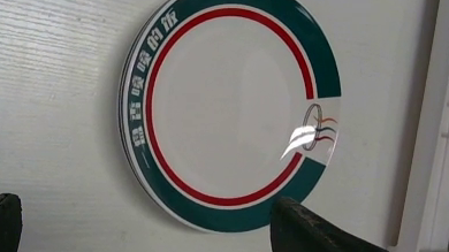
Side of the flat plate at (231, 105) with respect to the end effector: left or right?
Right
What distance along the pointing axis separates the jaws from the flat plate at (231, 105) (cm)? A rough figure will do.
About 18 cm
